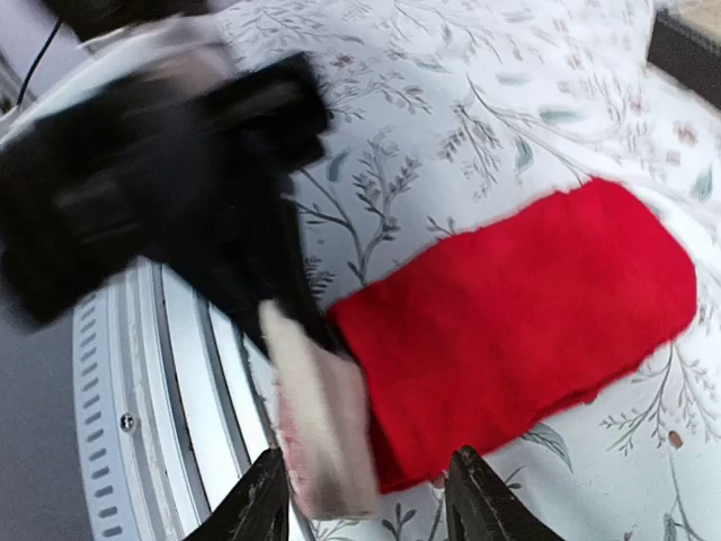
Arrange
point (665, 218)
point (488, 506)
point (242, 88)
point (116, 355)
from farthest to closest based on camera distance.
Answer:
point (116, 355) > point (665, 218) > point (242, 88) > point (488, 506)

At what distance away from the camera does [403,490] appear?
12.5 cm

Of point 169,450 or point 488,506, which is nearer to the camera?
point 488,506

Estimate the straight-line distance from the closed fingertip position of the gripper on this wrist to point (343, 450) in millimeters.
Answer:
18

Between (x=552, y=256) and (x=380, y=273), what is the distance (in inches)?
3.00

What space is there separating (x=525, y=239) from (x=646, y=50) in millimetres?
225

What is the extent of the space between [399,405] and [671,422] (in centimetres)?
10.9

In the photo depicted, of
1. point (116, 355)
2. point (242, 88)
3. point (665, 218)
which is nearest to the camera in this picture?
point (242, 88)

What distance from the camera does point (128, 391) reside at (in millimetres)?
176

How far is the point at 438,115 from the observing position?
0.714 feet

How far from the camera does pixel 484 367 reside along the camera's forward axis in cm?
13.0

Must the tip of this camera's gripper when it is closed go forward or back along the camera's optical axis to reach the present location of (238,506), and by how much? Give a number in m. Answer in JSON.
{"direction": "back", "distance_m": 0.029}

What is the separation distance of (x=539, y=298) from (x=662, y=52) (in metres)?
0.21

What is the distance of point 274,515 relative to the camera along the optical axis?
8.0cm

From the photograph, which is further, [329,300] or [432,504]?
[329,300]

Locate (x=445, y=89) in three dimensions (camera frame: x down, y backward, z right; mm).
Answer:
(-116, -229, 54)

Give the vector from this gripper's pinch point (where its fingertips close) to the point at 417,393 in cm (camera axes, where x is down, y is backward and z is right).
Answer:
(-0.7, -3.7, 1.8)

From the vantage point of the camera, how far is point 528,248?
0.488ft

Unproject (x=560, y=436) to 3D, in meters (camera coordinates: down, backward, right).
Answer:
(0.062, -0.119, 0.073)

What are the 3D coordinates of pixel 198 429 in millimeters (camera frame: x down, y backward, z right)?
(76, -158, -77)

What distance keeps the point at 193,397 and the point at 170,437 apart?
24mm

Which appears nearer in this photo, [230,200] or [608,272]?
[230,200]

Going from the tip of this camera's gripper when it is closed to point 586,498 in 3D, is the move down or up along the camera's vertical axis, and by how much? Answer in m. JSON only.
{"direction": "down", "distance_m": 0.031}

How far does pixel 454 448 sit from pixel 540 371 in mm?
41

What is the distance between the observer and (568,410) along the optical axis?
12.3cm

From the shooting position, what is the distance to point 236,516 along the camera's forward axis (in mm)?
61

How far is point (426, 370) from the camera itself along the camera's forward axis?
0.14m
